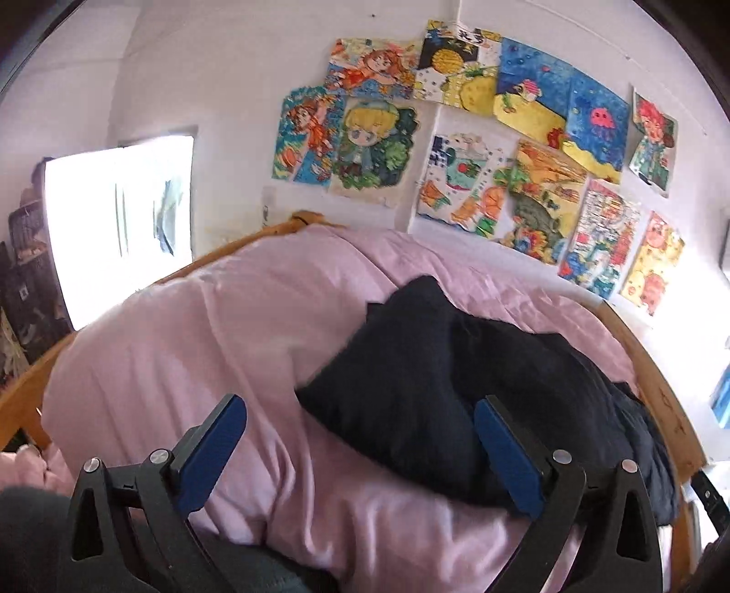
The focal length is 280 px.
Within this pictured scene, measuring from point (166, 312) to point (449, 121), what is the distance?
0.880m

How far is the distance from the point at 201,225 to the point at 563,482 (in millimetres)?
1494

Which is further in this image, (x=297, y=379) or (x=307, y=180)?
(x=307, y=180)

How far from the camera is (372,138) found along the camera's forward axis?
0.777 metres

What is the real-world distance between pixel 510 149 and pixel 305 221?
71.7 cm

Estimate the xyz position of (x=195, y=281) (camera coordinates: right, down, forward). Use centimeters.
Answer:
(-21.5, -4.9, 32.1)

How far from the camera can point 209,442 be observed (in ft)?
0.258

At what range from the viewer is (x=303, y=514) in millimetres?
170

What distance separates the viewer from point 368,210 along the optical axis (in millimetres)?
907

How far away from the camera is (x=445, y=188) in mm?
785

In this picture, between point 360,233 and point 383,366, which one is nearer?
point 383,366

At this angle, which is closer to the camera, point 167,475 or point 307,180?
point 167,475

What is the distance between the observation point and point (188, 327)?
243 millimetres

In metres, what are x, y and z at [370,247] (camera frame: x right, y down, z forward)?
(0.025, -0.176, 0.687)

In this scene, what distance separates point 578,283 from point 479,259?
395mm

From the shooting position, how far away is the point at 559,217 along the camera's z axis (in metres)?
0.700

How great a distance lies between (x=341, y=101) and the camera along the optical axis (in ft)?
2.405

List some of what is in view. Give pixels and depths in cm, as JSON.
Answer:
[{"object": "pink duvet", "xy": [183, 338], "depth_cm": 23.0}]
